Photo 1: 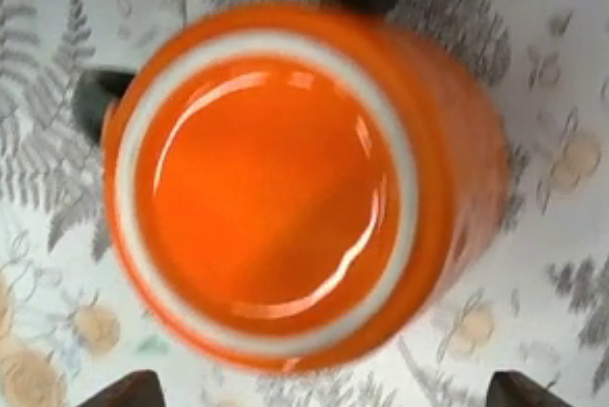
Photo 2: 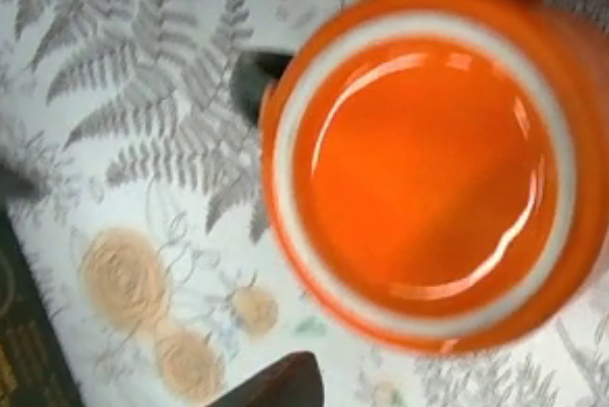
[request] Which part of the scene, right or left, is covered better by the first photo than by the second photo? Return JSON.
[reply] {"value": "right"}
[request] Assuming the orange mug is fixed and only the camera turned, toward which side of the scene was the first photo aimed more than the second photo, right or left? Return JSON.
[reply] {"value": "right"}
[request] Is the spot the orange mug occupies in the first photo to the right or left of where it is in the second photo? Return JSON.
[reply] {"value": "left"}
